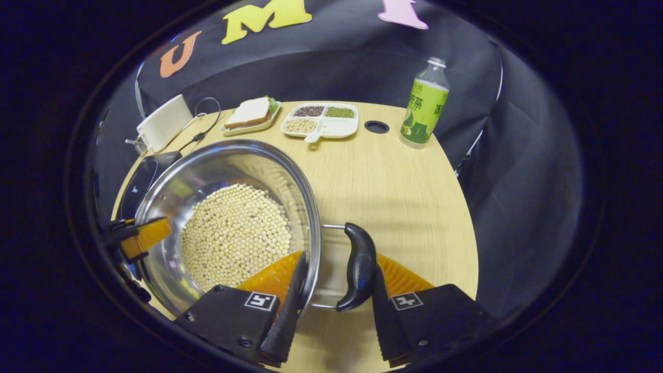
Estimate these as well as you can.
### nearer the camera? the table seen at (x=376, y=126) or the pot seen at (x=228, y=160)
the pot

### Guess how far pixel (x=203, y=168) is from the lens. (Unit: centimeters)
18.9 cm

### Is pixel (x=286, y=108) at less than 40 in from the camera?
yes

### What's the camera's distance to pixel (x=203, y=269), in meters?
0.147 m

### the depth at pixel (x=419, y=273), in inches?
6.2 in

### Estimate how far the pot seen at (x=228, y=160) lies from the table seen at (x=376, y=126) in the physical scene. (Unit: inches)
12.1 in

